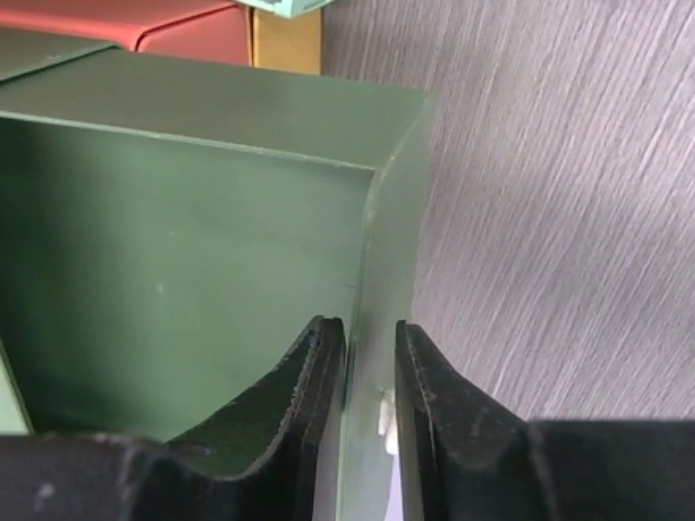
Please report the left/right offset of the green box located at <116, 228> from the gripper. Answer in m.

left by 0.083

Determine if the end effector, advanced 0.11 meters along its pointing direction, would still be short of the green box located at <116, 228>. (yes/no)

no

